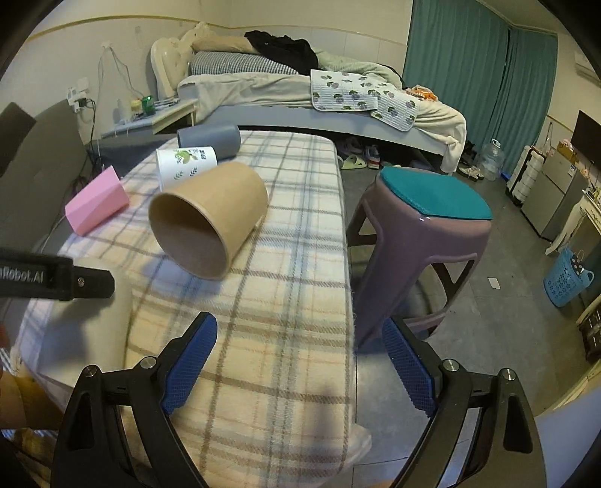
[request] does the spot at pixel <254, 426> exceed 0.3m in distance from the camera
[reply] No.
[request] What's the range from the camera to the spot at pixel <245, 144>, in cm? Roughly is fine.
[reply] 42cm.
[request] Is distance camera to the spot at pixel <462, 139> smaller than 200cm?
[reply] Yes.
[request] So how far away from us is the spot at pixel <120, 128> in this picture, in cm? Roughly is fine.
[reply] 76cm.
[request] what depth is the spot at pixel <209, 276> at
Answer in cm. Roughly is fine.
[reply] 19cm.
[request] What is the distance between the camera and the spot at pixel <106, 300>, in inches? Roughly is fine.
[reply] 5in.
